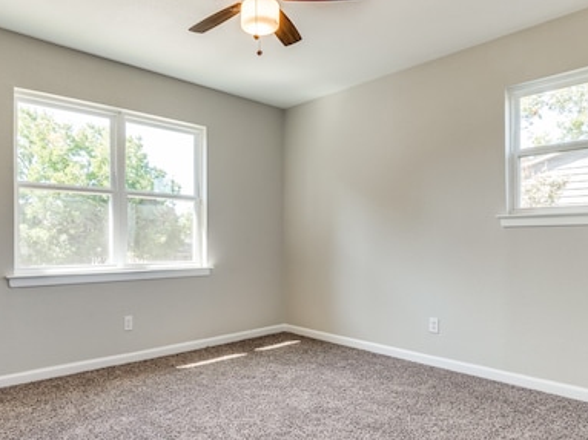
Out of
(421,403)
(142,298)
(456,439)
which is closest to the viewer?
(456,439)

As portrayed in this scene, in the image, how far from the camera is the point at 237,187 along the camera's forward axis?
4.51 metres

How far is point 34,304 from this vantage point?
3.02m

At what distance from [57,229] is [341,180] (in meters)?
2.66

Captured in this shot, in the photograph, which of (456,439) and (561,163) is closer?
(456,439)

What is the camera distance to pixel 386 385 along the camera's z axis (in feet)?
10.5

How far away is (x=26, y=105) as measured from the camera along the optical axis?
10.4 ft

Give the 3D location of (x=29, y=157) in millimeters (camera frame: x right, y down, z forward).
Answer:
(-2000, -472, 3116)

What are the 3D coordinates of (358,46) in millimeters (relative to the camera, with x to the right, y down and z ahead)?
(475, -1331, 3491)

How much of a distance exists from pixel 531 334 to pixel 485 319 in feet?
1.04

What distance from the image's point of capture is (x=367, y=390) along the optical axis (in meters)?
3.08

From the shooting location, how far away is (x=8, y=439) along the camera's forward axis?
2.11m

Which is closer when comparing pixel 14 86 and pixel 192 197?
pixel 14 86

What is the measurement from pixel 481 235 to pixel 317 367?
1.66 meters

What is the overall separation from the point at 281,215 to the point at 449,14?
2584 millimetres

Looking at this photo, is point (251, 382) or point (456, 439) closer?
point (456, 439)

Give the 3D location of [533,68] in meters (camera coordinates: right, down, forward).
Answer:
(1.66, -1.06, 3.30)

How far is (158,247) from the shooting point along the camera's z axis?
3907mm

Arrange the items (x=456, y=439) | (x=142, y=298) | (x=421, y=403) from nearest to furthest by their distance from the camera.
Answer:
(x=456, y=439)
(x=421, y=403)
(x=142, y=298)

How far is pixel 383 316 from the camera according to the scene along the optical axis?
406 cm

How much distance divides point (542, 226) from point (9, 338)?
3.84 metres

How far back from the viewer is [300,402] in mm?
2811

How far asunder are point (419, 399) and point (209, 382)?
1.47 m
